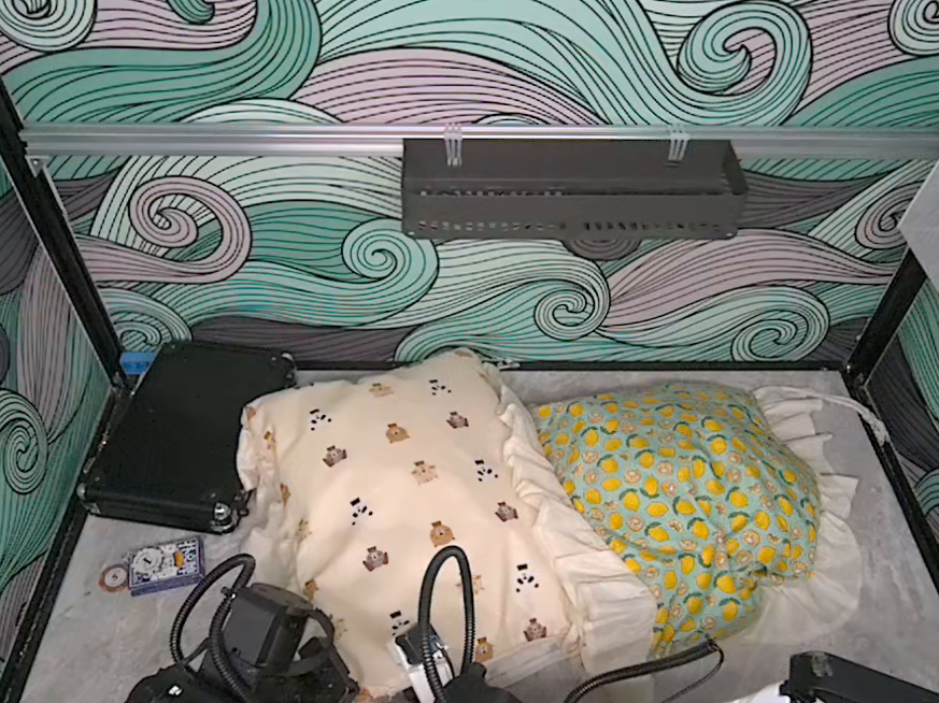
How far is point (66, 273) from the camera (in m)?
1.114
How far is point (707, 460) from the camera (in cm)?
96.2
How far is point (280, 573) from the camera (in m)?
0.974
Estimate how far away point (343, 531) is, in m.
0.921
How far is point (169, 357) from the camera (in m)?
1.175
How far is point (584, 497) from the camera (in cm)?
98.5
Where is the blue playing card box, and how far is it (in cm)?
(168, 563), 98.9 cm
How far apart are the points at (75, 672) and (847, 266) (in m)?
1.174
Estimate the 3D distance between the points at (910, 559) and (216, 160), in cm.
104.4
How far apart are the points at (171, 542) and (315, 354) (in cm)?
38.6
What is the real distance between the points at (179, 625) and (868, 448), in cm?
95.9
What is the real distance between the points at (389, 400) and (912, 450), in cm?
77.9
